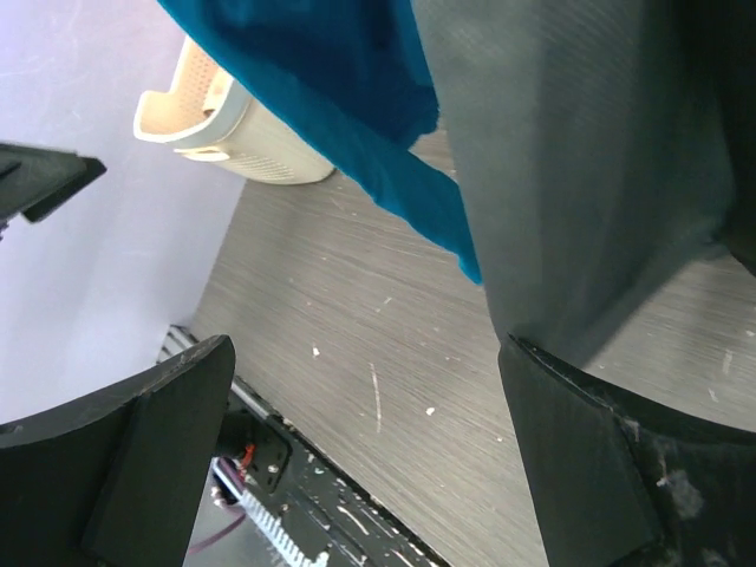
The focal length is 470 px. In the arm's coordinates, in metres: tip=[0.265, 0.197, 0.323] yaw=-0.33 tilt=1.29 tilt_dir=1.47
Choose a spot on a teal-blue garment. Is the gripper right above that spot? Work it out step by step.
Teal-blue garment: at (337, 65)
Going straight down, the gripper lands at: (606, 408)
Gap right in the picture ≈ -0.021 m
Gap up in the picture ≈ 0.131 m
Picture right, in the arm's axes = (cos(yaw), sin(yaw)) = (cos(-0.33), sin(-0.33)) = (0.946, -0.324)
Picture up, in the arm's axes = (-sin(yaw), cos(yaw)) = (0.324, 0.946)
Move = gap right × picture right + gap up × picture up = -0.021 × (0.946, -0.324) + 0.131 × (0.324, 0.946) = (0.023, 0.131) m
New position = tip + move = (0.265, 0.197) + (0.023, 0.131) = (0.288, 0.328) m
Length of the move = √(0.023² + 0.131²) = 0.133 m
Lined up (within 0.02 m)? 0.133 ≥ 0.02, so no
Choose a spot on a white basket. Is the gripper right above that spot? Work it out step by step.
White basket: at (219, 112)
Going straight down, the gripper lands at: (606, 408)
Gap right in the picture ≈ -0.296 m
Gap up in the picture ≈ 0.318 m
Picture right, in the arm's axes = (cos(yaw), sin(yaw)) = (cos(-0.33), sin(-0.33)) = (0.946, -0.324)
Picture up, in the arm's axes = (-sin(yaw), cos(yaw)) = (0.324, 0.946)
Move = gap right × picture right + gap up × picture up = -0.296 × (0.946, -0.324) + 0.318 × (0.324, 0.946) = (-0.177, 0.397) m
New position = tip + move = (0.265, 0.197) + (-0.177, 0.397) = (0.088, 0.594) m
Length of the move = √((-0.177)² + 0.397²) = 0.435 m
Lined up (within 0.02 m)? 0.435 ≥ 0.02, so no
